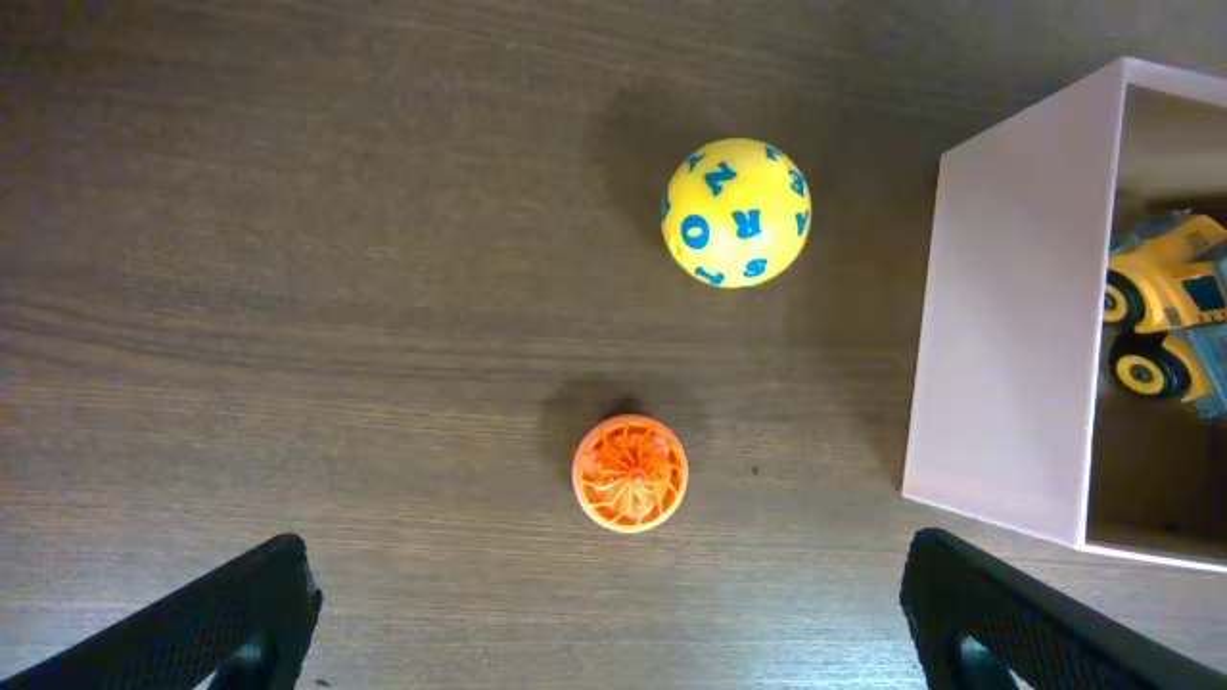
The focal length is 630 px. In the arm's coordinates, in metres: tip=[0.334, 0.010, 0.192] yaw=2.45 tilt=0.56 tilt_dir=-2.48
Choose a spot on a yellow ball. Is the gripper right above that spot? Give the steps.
Yellow ball: at (735, 223)
Going straight down, the gripper lands at: (554, 452)
Offset right in the picture: about 0.068 m
Offset up in the picture: about 0.098 m
Picture right, in the arm's axes = (cos(yaw), sin(yaw)) = (cos(2.45), sin(2.45)) = (-0.770, 0.638)
Picture up, in the arm's axes = (-sin(yaw), cos(yaw)) = (-0.638, -0.770)
Move = offset right * picture right + offset up * picture up = 0.068 * (-0.770, 0.638) + 0.098 * (-0.638, -0.770) = (-0.115, -0.032) m
Target = tip + move = (0.334, 0.010) + (-0.115, -0.032) = (0.219, -0.022) m
Length of the move = sqrt((-0.115)^2 + (-0.032)^2) = 0.119 m
Lined up (within 0.02 m)? 0.119 >= 0.02, so no
